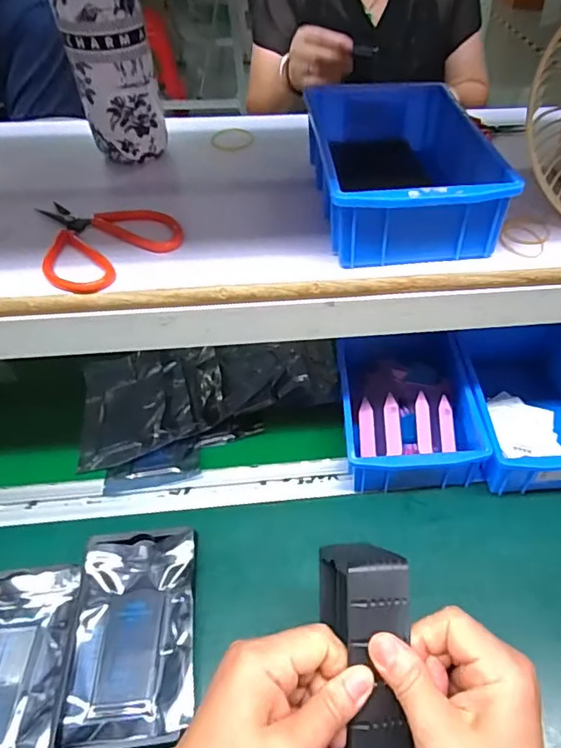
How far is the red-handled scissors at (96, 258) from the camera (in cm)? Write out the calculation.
Edge pixels: (38, 213), (180, 224)
Real size across the line of sight ≈ 10.9 cm
Apparent size = sqrt((180 - 38)^2 + (224 - 213)^2) = 142 px
Focal length ≈ 530 px
Depth = focal length * real size / apparent size = 530 * 10.9 / 142 = 40.7 cm
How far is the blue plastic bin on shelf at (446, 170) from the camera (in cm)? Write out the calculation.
Edge pixels: (317, 181), (524, 181)
Real size across the line of sight ≈ 17.0 cm
Apparent size = 524 - 317 = 207 px
Depth = focal length * real size / apparent size = 530 * 17.0 / 207 = 43.5 cm
